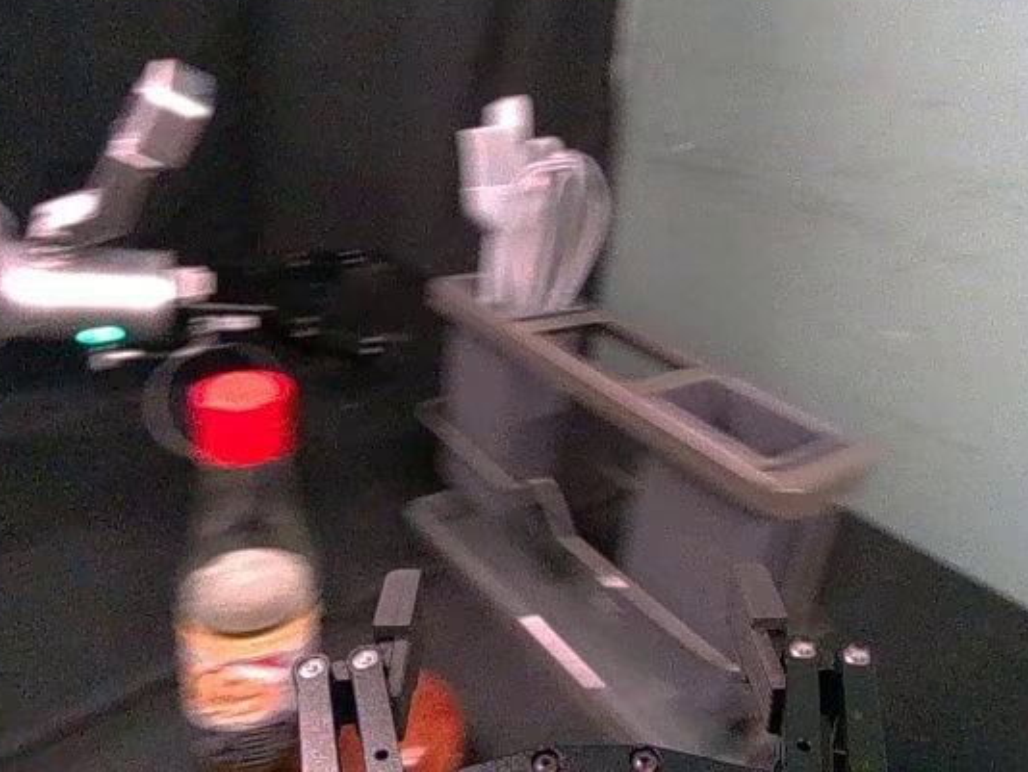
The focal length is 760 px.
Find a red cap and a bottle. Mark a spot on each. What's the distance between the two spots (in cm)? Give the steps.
Red cap: at (241, 411), depth ≈ 24.2 cm
Bottle: at (249, 588), depth ≈ 25.7 cm
Gap across the image ≈ 6.3 cm
Depth gap = 25.7 - 24.2 = 1.5 cm
Total distance = √(gap across the image² + depth gap²) = √(6.3² + 1.5²) = 6.5 cm
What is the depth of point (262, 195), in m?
0.907
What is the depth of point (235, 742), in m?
0.280
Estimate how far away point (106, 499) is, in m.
0.463
